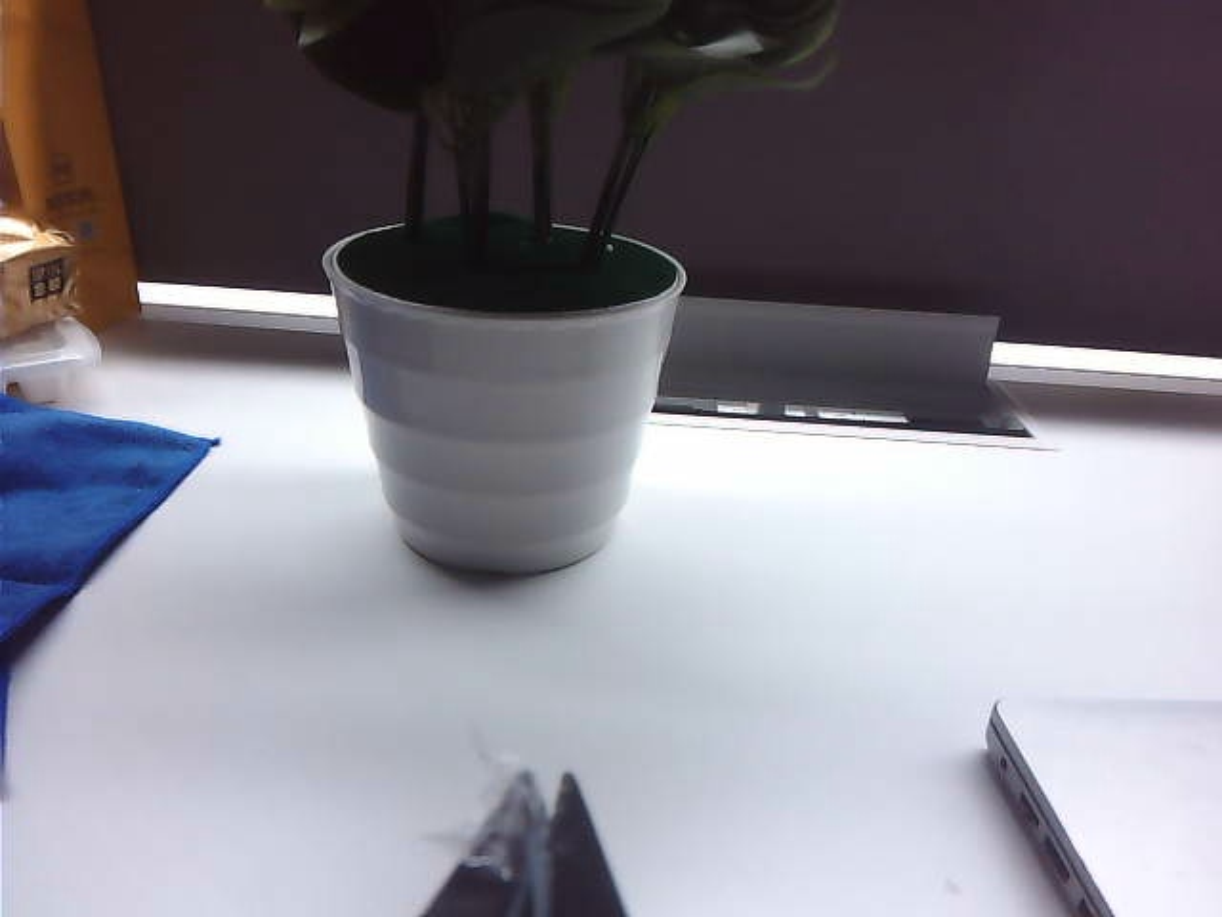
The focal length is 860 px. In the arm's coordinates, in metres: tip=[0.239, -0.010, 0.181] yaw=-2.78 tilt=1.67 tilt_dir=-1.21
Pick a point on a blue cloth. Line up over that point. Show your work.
Blue cloth: at (83, 476)
Where the gripper would land: below the image
Offset right in the image ≈ -0.263 m
Offset up in the image ≈ 0.327 m
Image right, in the arm's axes = (cos(yaw), sin(yaw)) = (cos(-2.78), sin(-2.78)) = (-0.935, -0.354)
Image up, in the arm's axes = (-sin(yaw), cos(yaw)) = (0.354, -0.935)
Move = offset right * image right + offset up * image up = -0.263 * (-0.935, -0.354) + 0.327 * (0.354, -0.935) = (0.362, -0.213) m
New position = tip + move = (0.239, -0.010) + (0.362, -0.213) = (0.601, -0.223) m
Length of the move = sqrt(0.362^2 + (-0.213)^2) = 0.420 m
Already lined up (within 0.02 m)? 0.420 >= 0.02, so no
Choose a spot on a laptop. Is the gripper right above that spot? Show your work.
Laptop: at (1114, 782)
Where the gripper would land: below the image
Offset right in the image ≈ 0.172 m
Offset up in the image ≈ 0.150 m
Image right, in the arm's axes = (cos(yaw), sin(yaw)) = (cos(-2.78), sin(-2.78)) = (-0.935, -0.354)
Image up, in the arm's axes = (-sin(yaw), cos(yaw)) = (0.354, -0.935)
Move = offset right * image right + offset up * image up = 0.172 * (-0.935, -0.354) + 0.150 * (0.354, -0.935) = (-0.108, -0.201) m
New position = tip + move = (0.239, -0.010) + (-0.108, -0.201) = (0.131, -0.211) m
Length of the move = sqrt((-0.108)^2 + (-0.201)^2) = 0.228 m
Lined up (within 0.02 m)? 0.228 >= 0.02, so no
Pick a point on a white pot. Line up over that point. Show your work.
White pot: at (506, 419)
Where the gripper would land: below the image
Offset right in the image ≈ -0.039 m
Offset up in the image ≈ 0.255 m
Image right, in the arm's axes = (cos(yaw), sin(yaw)) = (cos(-2.78), sin(-2.78)) = (-0.935, -0.354)
Image up, in the arm's axes = (-sin(yaw), cos(yaw)) = (0.354, -0.935)
Move = offset right * image right + offset up * image up = -0.039 * (-0.935, -0.354) + 0.255 * (0.354, -0.935) = (0.127, -0.225) m
New position = tip + move = (0.239, -0.010) + (0.127, -0.225) = (0.366, -0.235) m
Length of the move = sqrt(0.127^2 + (-0.225)^2) = 0.258 m
Already lined up (within 0.02 m)? 0.258 >= 0.02, so no
